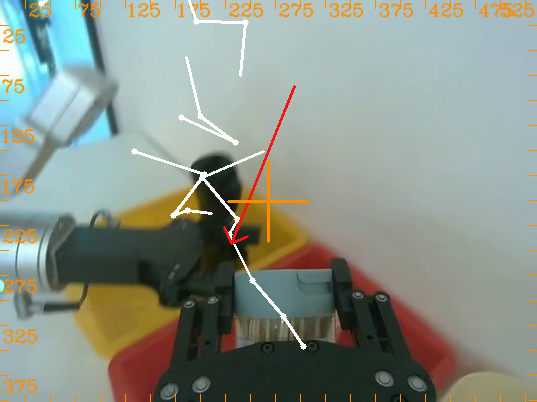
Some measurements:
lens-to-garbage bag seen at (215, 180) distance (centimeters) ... 32.2
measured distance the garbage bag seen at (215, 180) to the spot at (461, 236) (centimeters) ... 22.2
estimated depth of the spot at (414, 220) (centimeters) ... 29.4
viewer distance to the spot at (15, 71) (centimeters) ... 137.7
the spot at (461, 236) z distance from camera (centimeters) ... 26.6
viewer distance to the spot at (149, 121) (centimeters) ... 68.3
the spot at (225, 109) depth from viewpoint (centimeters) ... 45.8
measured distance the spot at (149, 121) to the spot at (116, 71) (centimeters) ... 16.7
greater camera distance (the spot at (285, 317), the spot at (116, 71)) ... spot at (116, 71)
